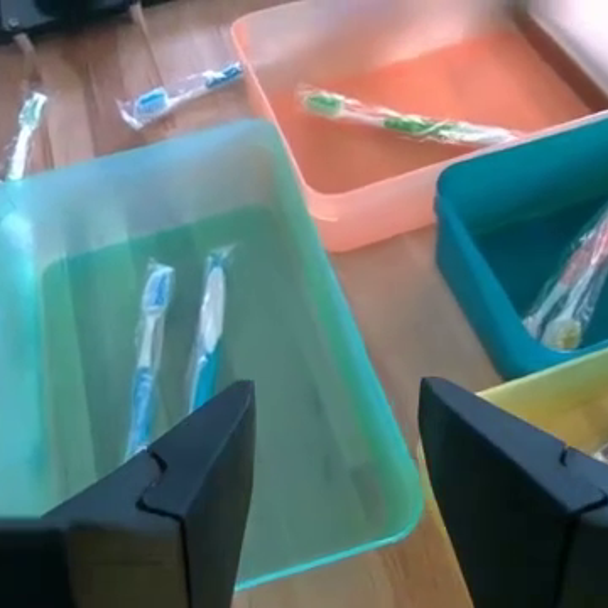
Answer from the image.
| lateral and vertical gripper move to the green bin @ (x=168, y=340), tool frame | Left 0.089 metres / down 0.084 metres. |
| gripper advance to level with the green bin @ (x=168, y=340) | 0.212 metres. |
